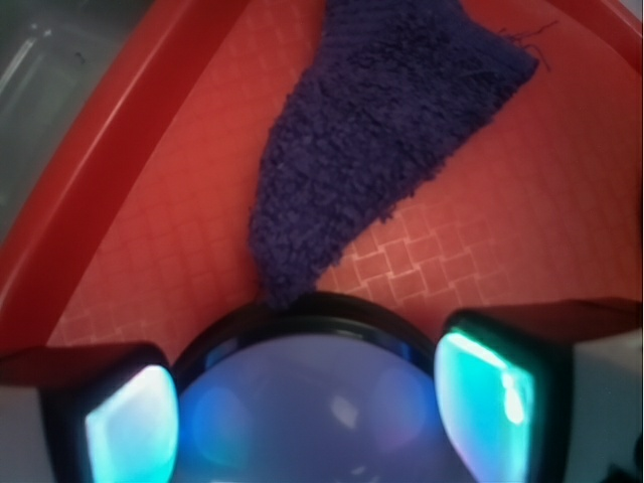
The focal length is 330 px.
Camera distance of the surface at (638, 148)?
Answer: Approx. 11 cm.
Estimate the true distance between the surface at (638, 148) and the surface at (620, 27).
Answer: Approx. 5 cm.
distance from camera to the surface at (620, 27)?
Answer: Approx. 11 cm.
